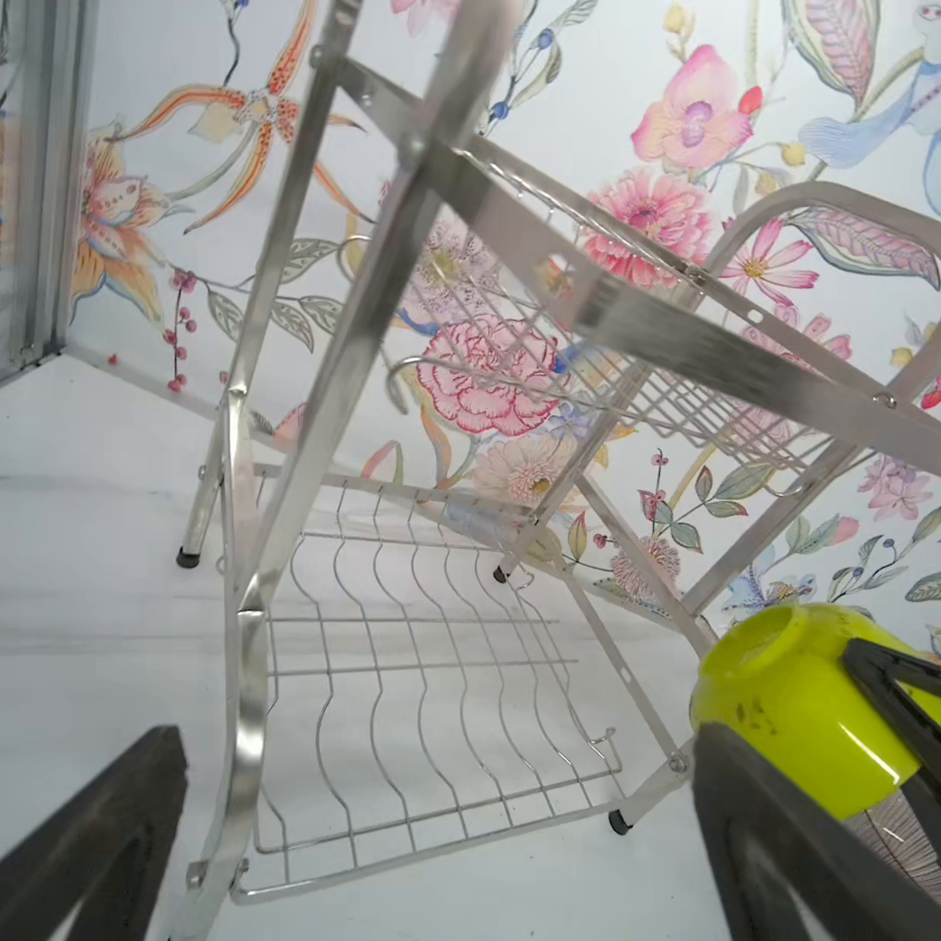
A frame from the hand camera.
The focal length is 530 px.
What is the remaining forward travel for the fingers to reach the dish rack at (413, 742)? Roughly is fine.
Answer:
Approximately 19 cm.
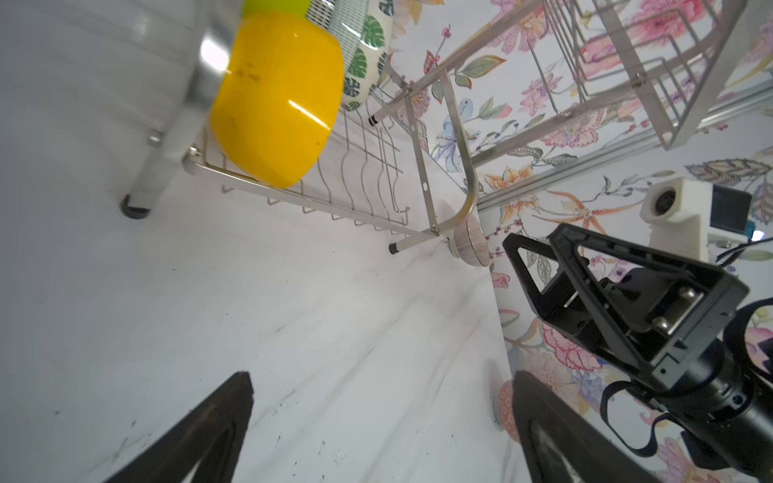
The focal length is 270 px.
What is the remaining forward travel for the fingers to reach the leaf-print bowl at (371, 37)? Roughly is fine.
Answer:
Approximately 25 cm.
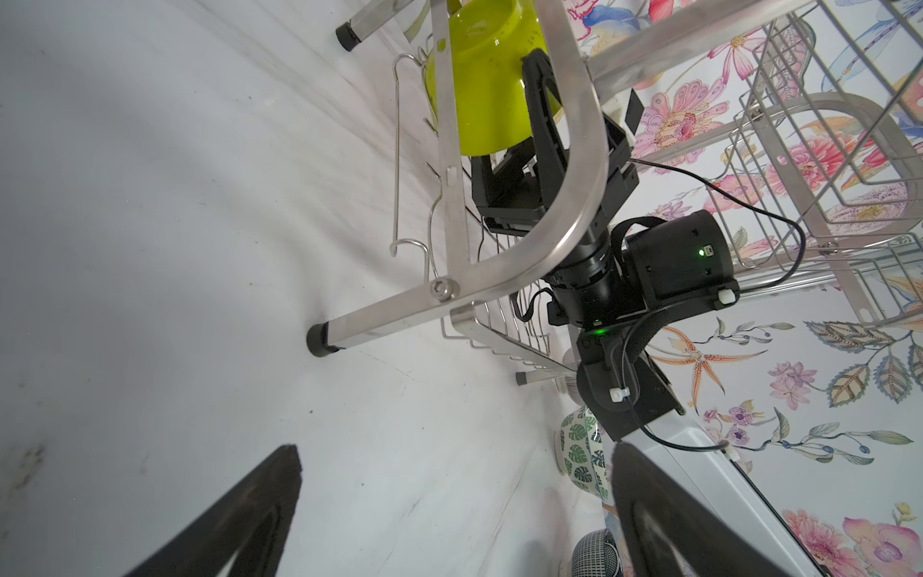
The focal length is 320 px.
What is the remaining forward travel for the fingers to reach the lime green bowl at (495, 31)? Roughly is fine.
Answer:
Approximately 17 cm.
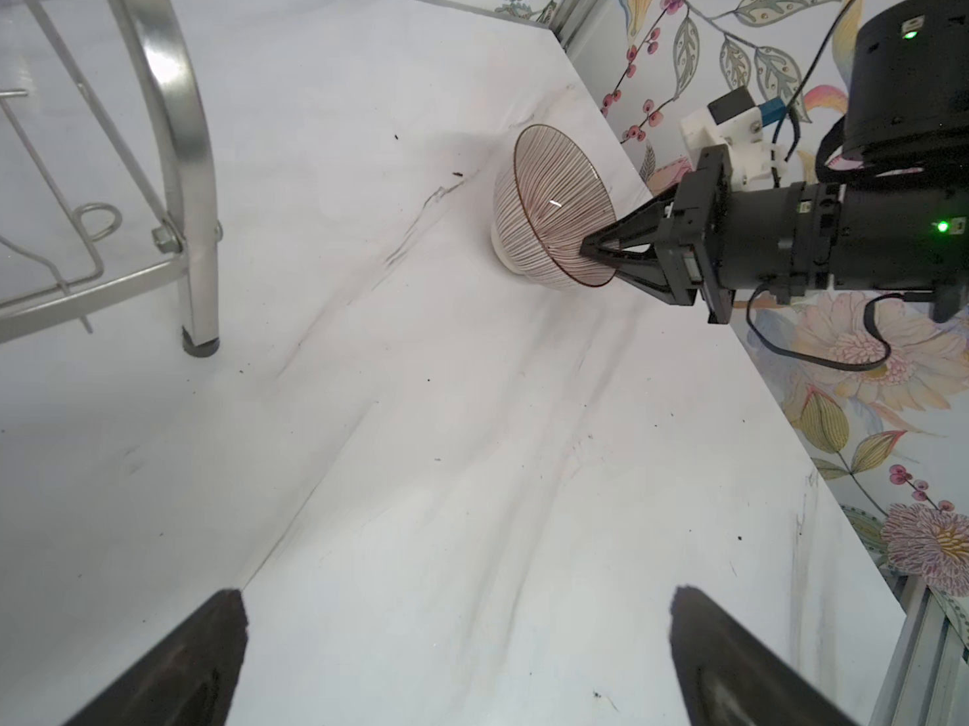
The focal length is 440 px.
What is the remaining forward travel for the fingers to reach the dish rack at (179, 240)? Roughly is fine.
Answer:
Approximately 9 cm.
